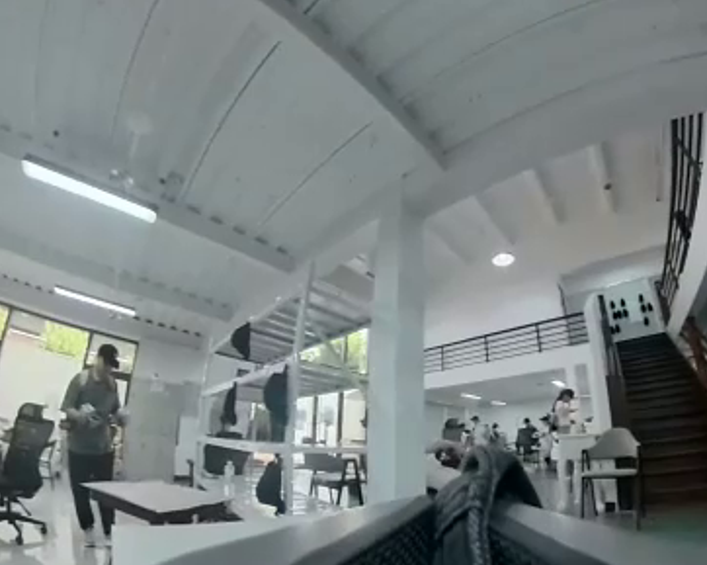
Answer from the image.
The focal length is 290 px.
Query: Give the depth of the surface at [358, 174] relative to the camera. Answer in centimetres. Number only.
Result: 230.7
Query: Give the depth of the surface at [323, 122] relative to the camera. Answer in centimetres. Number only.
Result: 194.9
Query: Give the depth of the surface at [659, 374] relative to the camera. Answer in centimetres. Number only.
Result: 290.2
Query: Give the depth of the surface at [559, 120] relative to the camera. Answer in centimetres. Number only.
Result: 138.4
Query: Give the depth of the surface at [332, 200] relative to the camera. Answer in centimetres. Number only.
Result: 257.3
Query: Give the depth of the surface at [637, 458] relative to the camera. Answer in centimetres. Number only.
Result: 124.7
